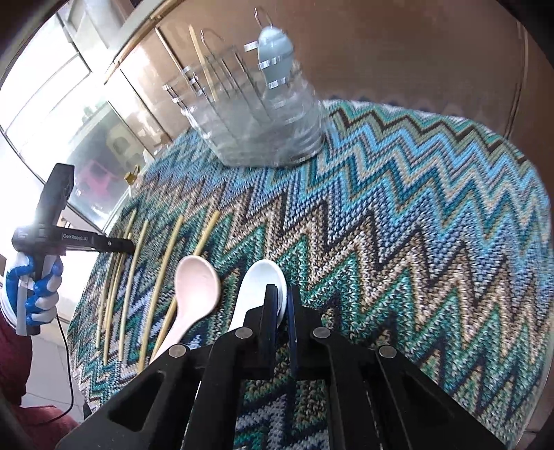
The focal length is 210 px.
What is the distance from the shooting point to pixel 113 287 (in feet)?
0.726

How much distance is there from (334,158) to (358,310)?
0.486 feet

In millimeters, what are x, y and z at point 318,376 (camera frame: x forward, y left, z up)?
(65, -13, -52)

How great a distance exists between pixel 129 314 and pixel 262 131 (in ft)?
0.815

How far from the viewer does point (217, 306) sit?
16.3cm

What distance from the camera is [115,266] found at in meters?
0.241

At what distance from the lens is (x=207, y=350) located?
0.221 ft

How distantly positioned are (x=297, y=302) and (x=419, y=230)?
109mm

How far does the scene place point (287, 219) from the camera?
18.4cm

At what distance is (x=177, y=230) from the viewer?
0.735ft

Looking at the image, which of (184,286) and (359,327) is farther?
(184,286)

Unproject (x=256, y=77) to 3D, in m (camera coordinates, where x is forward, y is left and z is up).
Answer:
(0.134, 0.021, 0.126)

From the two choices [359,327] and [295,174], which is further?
[295,174]

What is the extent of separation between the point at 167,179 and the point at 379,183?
0.303 metres

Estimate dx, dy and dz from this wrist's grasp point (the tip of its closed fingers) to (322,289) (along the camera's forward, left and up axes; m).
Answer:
(0.015, -0.028, -0.001)

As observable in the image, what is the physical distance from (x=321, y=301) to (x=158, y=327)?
157 mm

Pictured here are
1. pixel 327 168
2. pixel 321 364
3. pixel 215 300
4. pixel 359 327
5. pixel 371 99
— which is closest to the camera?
pixel 321 364

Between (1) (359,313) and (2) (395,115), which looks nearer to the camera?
(1) (359,313)

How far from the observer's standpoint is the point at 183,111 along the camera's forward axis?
0.185 metres

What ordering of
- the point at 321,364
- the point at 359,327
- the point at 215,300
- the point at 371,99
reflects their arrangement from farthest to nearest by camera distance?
the point at 371,99 → the point at 215,300 → the point at 359,327 → the point at 321,364

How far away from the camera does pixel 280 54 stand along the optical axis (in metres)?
0.120

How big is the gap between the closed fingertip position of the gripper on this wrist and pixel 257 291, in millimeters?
23

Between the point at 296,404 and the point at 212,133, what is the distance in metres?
0.254

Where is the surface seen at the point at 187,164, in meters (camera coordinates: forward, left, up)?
(0.299, 0.149, 0.112)

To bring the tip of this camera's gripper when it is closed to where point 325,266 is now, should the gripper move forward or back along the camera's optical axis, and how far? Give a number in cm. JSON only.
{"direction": "forward", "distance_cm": 2.4}

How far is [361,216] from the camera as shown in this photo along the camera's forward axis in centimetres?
16.1

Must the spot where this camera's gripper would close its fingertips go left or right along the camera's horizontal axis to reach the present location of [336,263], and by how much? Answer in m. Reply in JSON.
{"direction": "right", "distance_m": 0.038}
